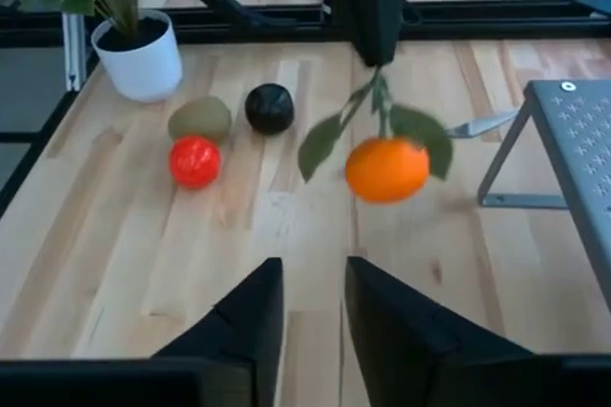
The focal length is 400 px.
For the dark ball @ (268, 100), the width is 56 millimetres.
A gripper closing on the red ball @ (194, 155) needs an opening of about 52 millimetres.
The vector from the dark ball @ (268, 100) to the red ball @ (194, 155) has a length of 105 millimetres.
